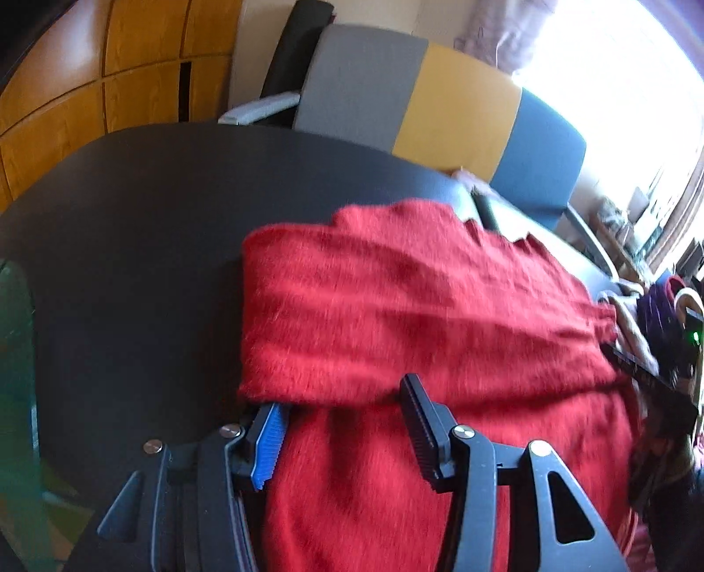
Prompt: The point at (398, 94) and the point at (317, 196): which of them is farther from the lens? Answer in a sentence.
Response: The point at (398, 94) lies farther out.

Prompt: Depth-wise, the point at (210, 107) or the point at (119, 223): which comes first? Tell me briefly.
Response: Looks like the point at (119, 223).

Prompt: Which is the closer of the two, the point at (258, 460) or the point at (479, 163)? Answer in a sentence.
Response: It looks like the point at (258, 460) is nearer.

